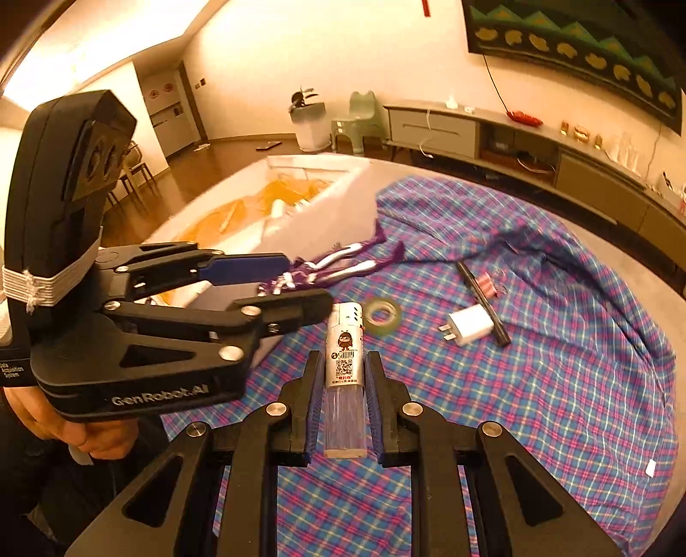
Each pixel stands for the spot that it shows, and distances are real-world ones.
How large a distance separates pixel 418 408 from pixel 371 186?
0.32m

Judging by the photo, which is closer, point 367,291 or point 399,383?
point 399,383

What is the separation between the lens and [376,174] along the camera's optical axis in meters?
0.57

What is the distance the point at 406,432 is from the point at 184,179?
3508 mm

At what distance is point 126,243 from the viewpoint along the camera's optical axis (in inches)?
70.11

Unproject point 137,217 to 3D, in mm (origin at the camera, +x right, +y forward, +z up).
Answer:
(-2241, 2167, 797)

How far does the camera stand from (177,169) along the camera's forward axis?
124.03 inches

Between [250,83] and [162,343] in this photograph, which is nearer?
[162,343]

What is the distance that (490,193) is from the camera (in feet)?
1.34

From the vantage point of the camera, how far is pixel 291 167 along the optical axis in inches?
16.16

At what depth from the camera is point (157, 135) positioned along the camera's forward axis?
3519mm

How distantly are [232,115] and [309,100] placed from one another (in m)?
1.99

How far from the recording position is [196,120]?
378.7cm

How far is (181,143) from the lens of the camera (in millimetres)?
4007

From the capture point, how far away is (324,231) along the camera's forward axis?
289 mm

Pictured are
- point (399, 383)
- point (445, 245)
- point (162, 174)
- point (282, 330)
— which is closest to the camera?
point (399, 383)

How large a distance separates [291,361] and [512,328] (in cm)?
25.1

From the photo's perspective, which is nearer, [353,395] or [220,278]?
[353,395]

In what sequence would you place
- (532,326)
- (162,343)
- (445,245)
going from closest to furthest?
(162,343), (532,326), (445,245)

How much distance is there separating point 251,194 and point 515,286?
17.55 inches

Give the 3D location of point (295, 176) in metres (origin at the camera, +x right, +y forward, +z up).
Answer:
(-0.081, 0.422, 0.197)

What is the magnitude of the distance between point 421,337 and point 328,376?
18.1 centimetres

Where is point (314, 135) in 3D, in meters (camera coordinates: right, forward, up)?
(-0.249, 2.083, 1.401)
